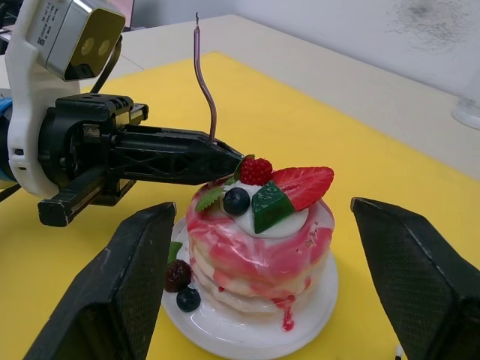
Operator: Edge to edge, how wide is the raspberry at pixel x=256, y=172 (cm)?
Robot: 1.8cm
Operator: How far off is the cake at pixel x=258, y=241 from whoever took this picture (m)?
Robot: 0.144m
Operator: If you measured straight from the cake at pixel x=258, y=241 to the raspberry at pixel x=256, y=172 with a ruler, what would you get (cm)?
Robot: 3.7cm
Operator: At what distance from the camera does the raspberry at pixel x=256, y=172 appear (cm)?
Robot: 15.8cm
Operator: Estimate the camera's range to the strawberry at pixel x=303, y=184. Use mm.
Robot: 154mm
